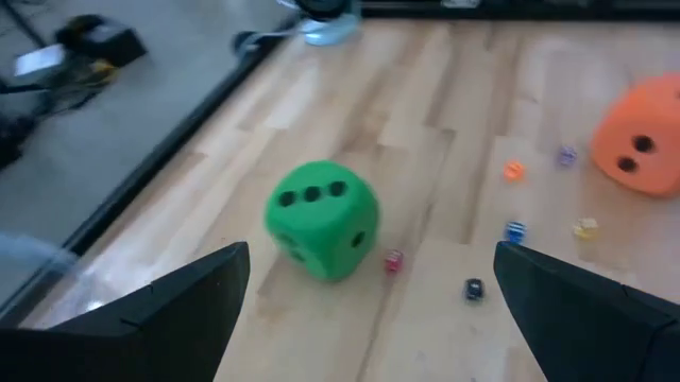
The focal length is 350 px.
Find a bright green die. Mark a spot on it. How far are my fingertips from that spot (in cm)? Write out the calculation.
Where the fingertips would meet: at (374, 254), depth ≈ 11.0 cm
Bright green die: at (322, 212), depth ≈ 27.5 cm
Forward = object depth − fingertip depth = 27.5 − 11.0 = 16.5 cm
Right of the fingertips ≈ -2.6 cm
Down from the fingertips ≈ -0.4 cm
Distance = √(forward² + right² + down²) = √(16.5² + (-2.6)² + (-0.4)²) = 16.7 cm
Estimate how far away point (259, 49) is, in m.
0.617
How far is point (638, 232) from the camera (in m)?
0.297
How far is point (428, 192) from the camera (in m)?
0.367
